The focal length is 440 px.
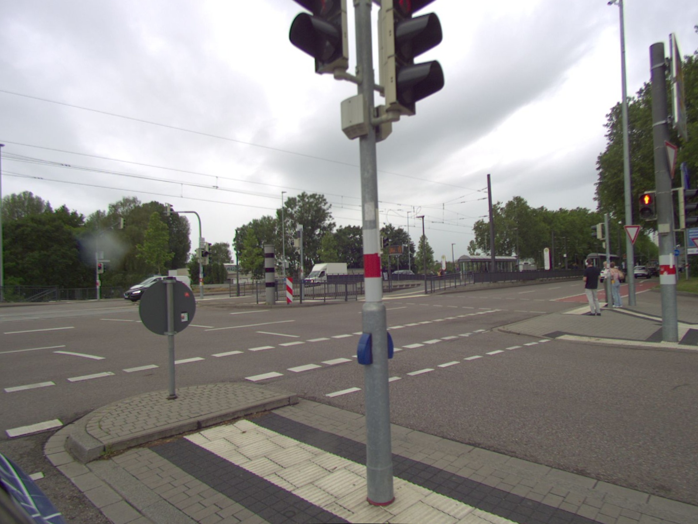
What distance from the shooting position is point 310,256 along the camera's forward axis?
7485 cm

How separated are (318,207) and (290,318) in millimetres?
63158

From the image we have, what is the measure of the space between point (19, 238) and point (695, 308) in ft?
232

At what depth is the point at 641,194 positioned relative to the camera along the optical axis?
30.4 ft

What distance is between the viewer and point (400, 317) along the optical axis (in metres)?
14.2

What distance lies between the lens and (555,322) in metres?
11.9

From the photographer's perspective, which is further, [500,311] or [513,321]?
[500,311]

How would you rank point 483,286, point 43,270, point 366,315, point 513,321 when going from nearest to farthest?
point 513,321
point 366,315
point 483,286
point 43,270

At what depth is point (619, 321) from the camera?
12252mm

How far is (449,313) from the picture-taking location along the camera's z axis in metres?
15.5

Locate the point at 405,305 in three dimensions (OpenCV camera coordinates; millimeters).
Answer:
(2506, 1853, 18951)

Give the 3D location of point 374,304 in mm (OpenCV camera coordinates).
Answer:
(1170, 1896, 20002)

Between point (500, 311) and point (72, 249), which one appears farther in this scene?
point (72, 249)

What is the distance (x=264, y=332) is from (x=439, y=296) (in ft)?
54.1

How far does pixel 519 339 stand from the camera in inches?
371

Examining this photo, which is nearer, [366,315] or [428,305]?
[366,315]

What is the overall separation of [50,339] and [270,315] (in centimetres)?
656

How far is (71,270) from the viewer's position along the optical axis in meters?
67.3

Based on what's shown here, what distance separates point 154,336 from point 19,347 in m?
2.58

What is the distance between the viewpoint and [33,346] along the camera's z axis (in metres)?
9.34

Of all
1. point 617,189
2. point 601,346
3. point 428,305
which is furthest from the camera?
point 617,189

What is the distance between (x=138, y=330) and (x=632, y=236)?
17.9 m

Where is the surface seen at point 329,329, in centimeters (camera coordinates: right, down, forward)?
(-51, 173, 1157)
